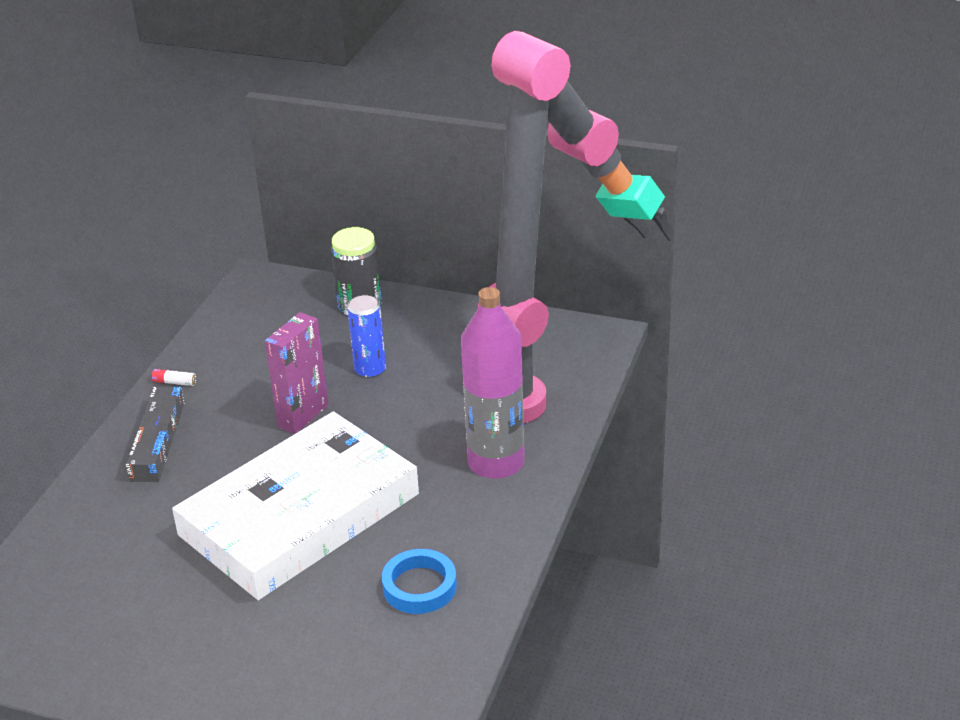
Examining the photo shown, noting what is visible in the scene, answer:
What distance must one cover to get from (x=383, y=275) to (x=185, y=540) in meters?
0.846

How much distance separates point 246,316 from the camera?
2.686 meters

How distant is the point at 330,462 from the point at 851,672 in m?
1.200

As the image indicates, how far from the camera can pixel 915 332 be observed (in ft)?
12.313

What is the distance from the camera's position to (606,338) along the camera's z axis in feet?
8.505

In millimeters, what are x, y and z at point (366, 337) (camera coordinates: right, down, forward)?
(-185, -37, 2476)

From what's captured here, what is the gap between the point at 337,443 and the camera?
2.310 meters

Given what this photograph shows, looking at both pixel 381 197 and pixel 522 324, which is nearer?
pixel 522 324

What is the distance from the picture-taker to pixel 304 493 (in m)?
2.221

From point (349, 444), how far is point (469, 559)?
0.274m

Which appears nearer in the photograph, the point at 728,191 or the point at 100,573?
the point at 100,573

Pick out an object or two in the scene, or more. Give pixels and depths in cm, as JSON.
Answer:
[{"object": "can", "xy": [366, 336], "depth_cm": 247.5}, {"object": "bottle", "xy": [493, 390], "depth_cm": 221.3}]

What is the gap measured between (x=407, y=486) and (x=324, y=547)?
0.533ft

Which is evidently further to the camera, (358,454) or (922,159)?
(922,159)

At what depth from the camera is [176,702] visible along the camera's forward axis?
1.985m

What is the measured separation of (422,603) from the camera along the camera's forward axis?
2.084 meters

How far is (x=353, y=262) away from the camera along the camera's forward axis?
2596 millimetres

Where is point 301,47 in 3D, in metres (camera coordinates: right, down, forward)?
(-0.595, -1.042, 5.076)
